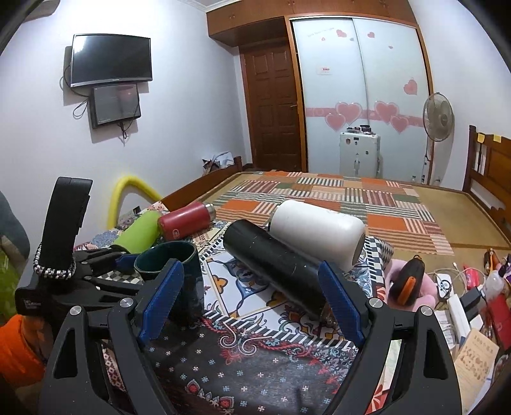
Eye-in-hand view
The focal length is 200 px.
Imagine walking toward the camera from a point far beyond both objects along its line of sight. Which would you reach second, the red flask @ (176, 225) or the dark teal cup?
The dark teal cup.
If the lens is focused on the dark teal cup, should I tell the photographer to turn the focus nearer or farther to sharpen the red flask?
Farther.
With x growing to the right, is centre_x minus the red flask's x greater than zero?
Yes.
Moving sideways at a steady speed, the red flask would exit the picture quickest by heading which way, right or left?
Left.
If the dark teal cup and the white tumbler traded places, would the white tumbler then be on the right or left of the dark teal cup in the photo?
Left.
